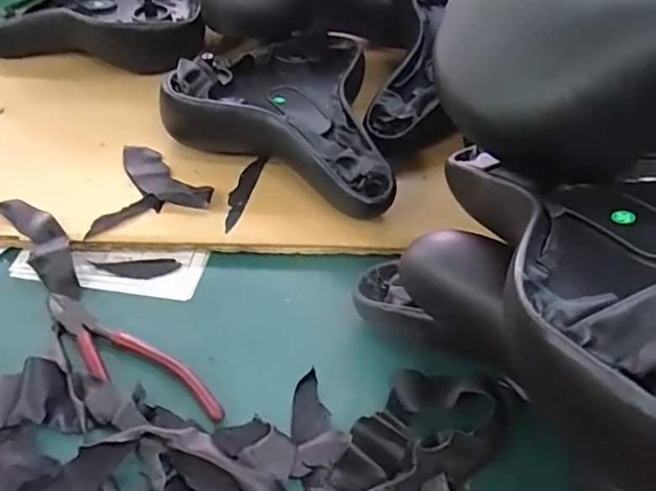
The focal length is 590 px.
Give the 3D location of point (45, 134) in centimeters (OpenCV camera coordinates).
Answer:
(-26.9, -10.6, 56.4)

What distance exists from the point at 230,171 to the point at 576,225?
32.8cm

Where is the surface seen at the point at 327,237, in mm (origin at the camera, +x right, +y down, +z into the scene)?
(0, -6, 473)

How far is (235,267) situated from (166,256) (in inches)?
2.24

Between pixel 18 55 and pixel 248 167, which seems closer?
pixel 248 167

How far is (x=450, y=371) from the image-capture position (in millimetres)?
388

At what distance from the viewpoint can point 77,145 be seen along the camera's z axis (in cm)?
55.5

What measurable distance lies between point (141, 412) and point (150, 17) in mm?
447

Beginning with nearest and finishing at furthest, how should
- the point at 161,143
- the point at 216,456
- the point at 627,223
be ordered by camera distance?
the point at 627,223, the point at 216,456, the point at 161,143

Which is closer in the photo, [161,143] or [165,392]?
[165,392]

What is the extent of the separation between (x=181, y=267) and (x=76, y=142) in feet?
0.62

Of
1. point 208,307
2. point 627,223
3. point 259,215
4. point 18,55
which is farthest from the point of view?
point 18,55

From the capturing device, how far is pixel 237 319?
43.1 cm

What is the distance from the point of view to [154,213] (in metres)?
0.49

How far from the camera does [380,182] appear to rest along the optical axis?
0.46 meters

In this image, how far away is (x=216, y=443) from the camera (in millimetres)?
351

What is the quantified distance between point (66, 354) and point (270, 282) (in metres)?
0.15

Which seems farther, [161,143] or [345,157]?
[161,143]

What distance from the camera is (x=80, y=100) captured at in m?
0.60

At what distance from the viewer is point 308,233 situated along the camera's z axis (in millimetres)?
475

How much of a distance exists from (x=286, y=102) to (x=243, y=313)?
19.5cm

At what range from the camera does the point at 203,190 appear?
1.652 feet

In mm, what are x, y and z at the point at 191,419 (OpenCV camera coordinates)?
(-85, 108, 369)
